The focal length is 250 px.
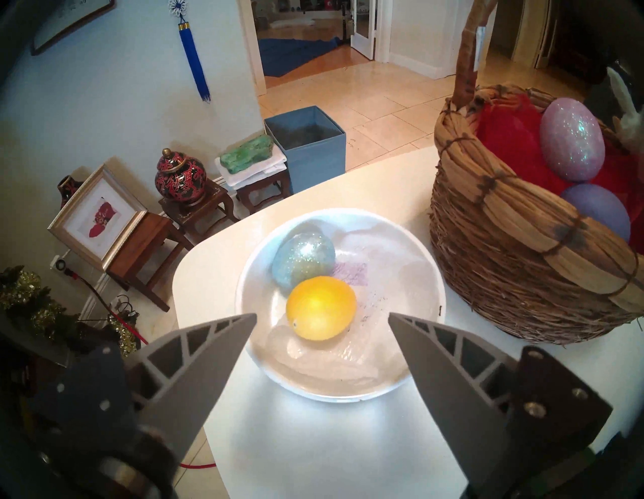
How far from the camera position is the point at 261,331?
0.16 meters

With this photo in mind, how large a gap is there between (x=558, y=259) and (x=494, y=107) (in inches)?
5.98

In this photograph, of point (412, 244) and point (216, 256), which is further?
point (216, 256)

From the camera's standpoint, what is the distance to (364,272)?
20.5 cm

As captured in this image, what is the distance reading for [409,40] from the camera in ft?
7.68

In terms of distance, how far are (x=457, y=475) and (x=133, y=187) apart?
1387mm

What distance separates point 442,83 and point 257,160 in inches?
94.49

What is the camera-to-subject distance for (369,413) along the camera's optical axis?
161 millimetres

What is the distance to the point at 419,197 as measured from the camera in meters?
0.27

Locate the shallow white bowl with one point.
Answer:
[382, 355]

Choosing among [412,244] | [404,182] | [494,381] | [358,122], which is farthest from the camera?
[358,122]

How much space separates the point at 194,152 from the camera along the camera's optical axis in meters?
1.13

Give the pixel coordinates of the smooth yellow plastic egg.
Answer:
(320, 307)

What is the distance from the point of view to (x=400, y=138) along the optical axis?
1.71 metres

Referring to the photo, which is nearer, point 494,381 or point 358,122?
point 494,381

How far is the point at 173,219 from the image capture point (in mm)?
1054

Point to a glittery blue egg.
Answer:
[303, 257]

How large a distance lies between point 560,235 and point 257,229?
24.5 centimetres

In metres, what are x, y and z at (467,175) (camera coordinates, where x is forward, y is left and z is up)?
(0.128, -0.080, 0.041)

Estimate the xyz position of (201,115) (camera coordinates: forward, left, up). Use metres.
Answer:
(1.041, 0.552, 0.624)
